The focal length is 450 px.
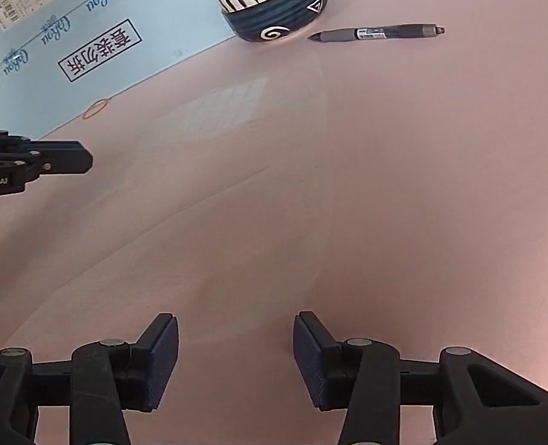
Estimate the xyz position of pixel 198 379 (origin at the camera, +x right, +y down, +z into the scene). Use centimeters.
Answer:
(-3.0, 6.5, 17.8)

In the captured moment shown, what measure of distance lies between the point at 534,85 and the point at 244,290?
194mm

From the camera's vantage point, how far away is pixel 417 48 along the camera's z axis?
30.6cm

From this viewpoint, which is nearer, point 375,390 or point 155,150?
point 375,390

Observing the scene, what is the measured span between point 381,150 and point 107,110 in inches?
16.78

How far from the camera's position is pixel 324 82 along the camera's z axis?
12.89 inches

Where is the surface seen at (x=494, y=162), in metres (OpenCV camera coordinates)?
(0.103, -0.027, 0.192)

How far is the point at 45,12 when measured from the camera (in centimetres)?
50.6

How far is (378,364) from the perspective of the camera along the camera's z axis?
3.65 inches

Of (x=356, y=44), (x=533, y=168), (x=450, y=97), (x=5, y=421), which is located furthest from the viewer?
(x=356, y=44)

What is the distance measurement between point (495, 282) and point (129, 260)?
0.670ft

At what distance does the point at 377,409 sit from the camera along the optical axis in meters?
0.068

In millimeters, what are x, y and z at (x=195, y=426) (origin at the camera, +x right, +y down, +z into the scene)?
(-29, 80, 162)

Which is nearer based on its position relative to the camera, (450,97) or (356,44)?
(450,97)

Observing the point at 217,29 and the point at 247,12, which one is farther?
the point at 217,29

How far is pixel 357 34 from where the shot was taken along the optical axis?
0.358 meters

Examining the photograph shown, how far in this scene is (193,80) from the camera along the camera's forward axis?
1.556ft

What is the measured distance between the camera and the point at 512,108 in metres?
0.213

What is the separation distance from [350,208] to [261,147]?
0.333 feet

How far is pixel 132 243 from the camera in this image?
0.916 feet

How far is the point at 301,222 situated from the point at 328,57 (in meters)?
0.198

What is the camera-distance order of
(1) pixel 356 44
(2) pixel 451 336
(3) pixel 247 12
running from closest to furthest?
(2) pixel 451 336 → (1) pixel 356 44 → (3) pixel 247 12

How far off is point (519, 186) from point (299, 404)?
12.8 centimetres
